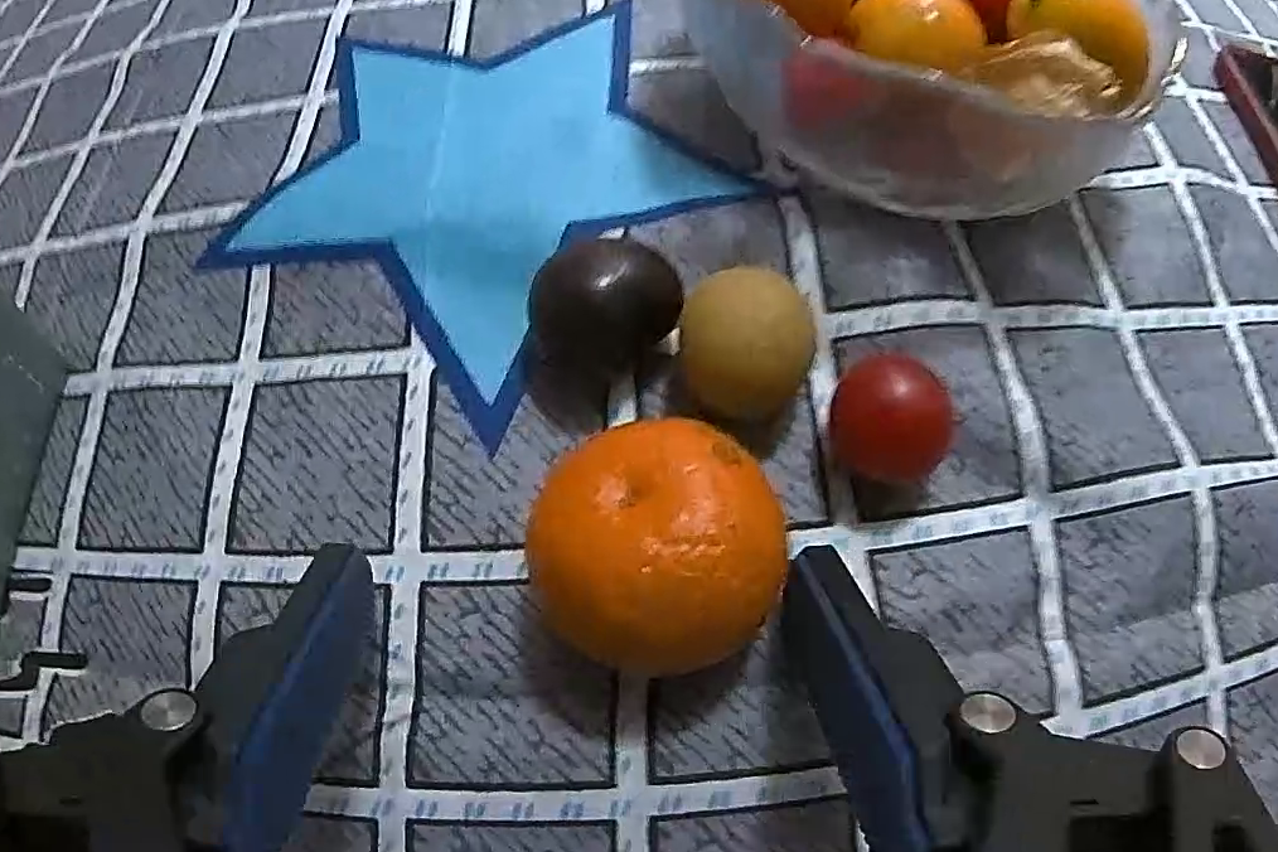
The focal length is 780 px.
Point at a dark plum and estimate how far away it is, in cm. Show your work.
Position in the image: (605, 301)
Opposite edges: (532, 282), (673, 327)
Apparent span = sqrt((673 - 532)^2 + (327 - 282)^2) = 148 px
True span: about 2.7 cm
Distance = focal length * true span / apparent span = 780 * 2.7 / 148 = 14.2 cm
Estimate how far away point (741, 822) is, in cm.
10.6
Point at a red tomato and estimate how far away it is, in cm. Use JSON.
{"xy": [891, 417], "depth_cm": 12.2}
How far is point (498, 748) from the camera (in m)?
0.115
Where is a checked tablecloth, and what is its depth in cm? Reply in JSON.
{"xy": [265, 251], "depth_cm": 16.9}
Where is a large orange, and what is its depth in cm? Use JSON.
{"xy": [656, 547], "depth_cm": 10.2}
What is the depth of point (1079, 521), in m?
0.124
